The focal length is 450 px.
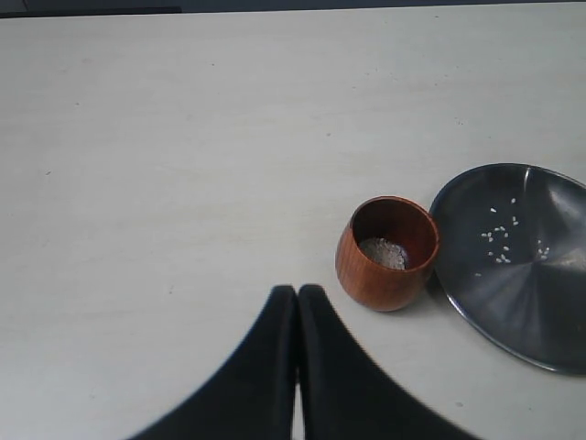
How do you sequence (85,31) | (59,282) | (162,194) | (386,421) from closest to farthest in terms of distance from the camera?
(386,421)
(59,282)
(162,194)
(85,31)

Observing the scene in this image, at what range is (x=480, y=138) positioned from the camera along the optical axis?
1.674 feet

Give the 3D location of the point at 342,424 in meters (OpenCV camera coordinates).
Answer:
(0.007, 0.030, 0.060)

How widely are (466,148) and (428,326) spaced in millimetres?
218

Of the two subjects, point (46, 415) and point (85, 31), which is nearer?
point (46, 415)

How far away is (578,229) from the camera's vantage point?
0.43m

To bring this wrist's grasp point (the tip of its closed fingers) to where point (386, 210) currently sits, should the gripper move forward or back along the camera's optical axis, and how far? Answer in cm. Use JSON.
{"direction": "forward", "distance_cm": 25.0}

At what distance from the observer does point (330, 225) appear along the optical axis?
43.3 centimetres

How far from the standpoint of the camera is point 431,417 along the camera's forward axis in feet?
0.20

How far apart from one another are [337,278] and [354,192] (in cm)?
9.9

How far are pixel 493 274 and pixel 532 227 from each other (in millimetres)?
71

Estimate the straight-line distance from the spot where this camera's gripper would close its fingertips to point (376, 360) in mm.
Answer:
270

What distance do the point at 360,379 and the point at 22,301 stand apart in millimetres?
384

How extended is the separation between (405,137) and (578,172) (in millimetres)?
186

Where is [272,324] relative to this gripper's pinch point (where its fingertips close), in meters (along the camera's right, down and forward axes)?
(-0.006, -0.006, -0.027)

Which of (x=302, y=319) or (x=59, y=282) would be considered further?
(x=59, y=282)

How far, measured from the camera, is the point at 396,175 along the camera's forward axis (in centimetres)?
47.4

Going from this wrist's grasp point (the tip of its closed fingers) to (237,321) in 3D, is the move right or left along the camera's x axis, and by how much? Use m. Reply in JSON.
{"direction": "left", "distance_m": 0.046}

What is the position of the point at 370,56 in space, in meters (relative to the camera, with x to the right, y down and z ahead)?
(0.102, -0.185, 0.585)

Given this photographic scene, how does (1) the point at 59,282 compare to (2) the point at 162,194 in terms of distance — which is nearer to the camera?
(1) the point at 59,282

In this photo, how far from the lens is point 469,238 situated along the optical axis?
1.398 feet

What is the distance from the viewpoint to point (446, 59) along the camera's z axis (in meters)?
0.59

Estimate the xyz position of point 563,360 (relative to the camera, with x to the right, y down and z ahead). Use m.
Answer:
(0.217, 0.128, 0.363)

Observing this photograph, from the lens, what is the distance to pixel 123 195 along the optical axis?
0.44 meters

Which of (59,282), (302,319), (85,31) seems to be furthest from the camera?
(85,31)

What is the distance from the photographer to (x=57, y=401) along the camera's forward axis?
1.092ft

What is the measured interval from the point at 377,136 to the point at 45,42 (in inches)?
16.63
